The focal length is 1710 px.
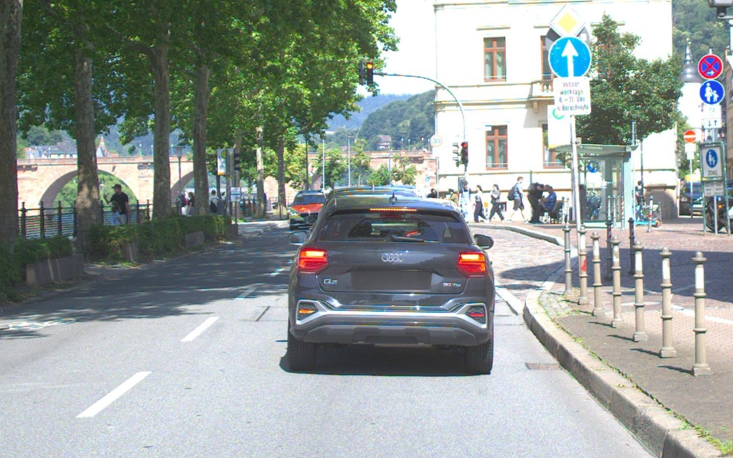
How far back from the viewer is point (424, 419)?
467 inches

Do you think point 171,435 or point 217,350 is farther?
point 217,350

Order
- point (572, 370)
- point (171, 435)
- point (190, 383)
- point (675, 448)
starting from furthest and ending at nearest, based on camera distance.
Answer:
point (572, 370)
point (190, 383)
point (171, 435)
point (675, 448)

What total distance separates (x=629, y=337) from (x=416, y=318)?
312 cm

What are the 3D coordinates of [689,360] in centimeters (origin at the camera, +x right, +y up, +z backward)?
(264, -107, -1394)

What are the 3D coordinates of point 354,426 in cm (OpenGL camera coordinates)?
(-8, -129, -1128)

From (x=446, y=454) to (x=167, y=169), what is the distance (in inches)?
1663

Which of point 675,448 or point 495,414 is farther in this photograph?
point 495,414

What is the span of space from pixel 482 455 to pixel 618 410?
234 centimetres

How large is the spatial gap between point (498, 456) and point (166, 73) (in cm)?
5205

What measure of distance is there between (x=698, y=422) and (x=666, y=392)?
1.52 meters

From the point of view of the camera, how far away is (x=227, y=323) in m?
19.9

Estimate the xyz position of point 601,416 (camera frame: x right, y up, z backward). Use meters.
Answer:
(1.68, -1.33, -12.22)

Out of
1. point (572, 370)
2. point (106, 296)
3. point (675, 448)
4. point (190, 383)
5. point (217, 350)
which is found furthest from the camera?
point (106, 296)

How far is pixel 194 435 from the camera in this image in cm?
1107

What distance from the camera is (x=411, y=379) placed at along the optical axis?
14.5m

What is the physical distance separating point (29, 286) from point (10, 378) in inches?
482

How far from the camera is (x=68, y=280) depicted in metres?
30.1

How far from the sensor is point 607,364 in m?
14.1

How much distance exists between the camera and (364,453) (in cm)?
1027

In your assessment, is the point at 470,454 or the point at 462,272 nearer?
the point at 470,454

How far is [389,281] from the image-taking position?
557 inches

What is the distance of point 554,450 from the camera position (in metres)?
10.4
